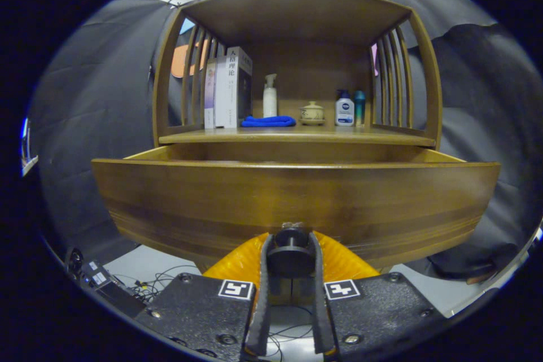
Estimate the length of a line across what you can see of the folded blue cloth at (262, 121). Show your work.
True size ≈ 14.4 cm
Edge pixels: (242, 121), (296, 121)
Size in pixels = 296 - 242 = 54 px
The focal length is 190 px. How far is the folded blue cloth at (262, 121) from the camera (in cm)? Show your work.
Distance from the camera = focal length * true size / size in pixels = 190 * 14.4 / 54 = 50.7 cm
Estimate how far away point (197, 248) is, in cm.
15.9
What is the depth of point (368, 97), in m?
0.57
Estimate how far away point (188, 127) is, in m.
0.40
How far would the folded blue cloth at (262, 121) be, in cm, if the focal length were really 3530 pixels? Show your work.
Distance from the camera = focal length * true size / size in pixels = 3530 * 14.4 / 54 = 941.3 cm
